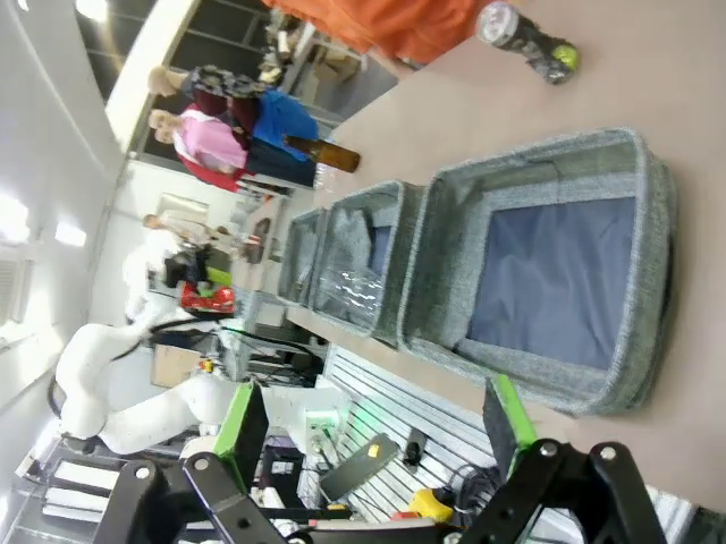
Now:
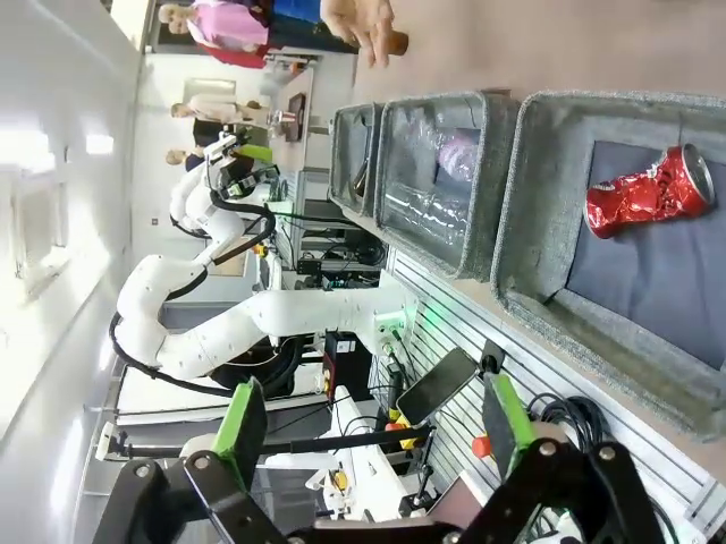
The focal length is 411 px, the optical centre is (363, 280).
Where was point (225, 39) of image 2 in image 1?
[205, 156]
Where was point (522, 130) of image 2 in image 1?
[428, 203]
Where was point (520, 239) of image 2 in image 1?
[427, 297]
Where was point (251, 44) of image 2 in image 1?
[228, 166]
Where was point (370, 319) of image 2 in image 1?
[302, 415]
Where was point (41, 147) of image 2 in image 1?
[19, 218]
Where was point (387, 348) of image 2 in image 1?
[317, 445]
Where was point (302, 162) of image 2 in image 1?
[259, 283]
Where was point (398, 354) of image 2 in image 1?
[328, 453]
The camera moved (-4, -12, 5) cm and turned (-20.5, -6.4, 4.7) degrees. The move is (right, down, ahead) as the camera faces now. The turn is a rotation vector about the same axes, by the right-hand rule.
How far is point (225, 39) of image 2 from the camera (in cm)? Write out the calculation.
In image 1: (205, 156)
Lens distortion: too large to triangulate
Estimated depth ≈ 240.8 cm
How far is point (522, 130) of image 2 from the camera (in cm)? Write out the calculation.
In image 1: (428, 203)
Lens distortion: too large to triangulate
Estimated depth ≈ 36.0 cm
